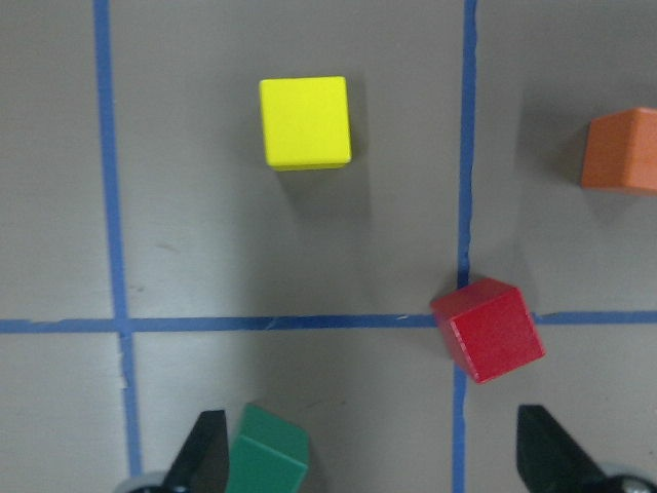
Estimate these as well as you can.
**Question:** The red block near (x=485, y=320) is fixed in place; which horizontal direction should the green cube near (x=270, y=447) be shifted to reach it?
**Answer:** right

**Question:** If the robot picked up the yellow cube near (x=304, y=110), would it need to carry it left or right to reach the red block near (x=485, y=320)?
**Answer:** right

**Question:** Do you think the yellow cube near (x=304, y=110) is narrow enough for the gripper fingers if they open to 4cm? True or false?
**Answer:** false

